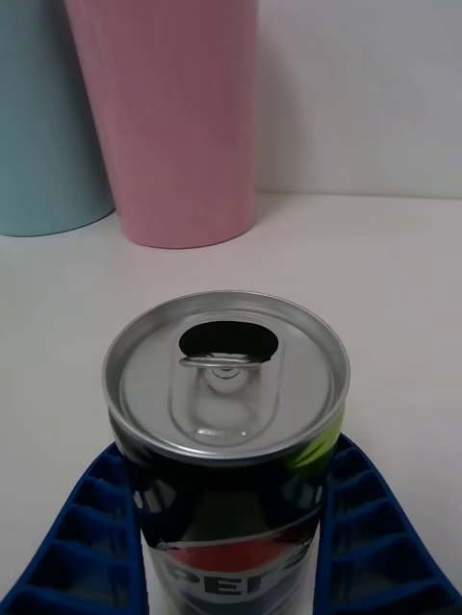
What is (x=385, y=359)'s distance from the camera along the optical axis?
0.23 m

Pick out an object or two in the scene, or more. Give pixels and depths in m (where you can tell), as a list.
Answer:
- can [226,384]
- pink bin [173,116]: 0.299 m
- light blue bin [43,116]: 0.356 m

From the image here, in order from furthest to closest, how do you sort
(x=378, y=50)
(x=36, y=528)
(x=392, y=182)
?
(x=392, y=182)
(x=378, y=50)
(x=36, y=528)

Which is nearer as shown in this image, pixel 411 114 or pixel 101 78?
pixel 101 78

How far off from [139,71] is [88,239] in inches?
7.01

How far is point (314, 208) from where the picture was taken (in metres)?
0.44

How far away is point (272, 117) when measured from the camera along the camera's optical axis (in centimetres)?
43.4

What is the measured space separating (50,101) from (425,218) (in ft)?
1.29

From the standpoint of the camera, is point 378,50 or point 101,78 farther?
point 378,50

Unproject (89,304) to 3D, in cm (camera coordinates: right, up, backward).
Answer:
(-10.7, 0.5, -29.4)

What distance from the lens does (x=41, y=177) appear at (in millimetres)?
380

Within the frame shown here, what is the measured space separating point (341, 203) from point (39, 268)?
13.22 inches

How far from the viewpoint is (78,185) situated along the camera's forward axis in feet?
1.33

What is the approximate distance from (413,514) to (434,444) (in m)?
0.04

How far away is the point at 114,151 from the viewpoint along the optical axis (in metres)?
0.33

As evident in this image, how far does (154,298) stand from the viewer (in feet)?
0.97

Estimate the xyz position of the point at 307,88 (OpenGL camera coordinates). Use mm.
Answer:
(88, 242, -408)

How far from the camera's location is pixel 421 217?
402mm
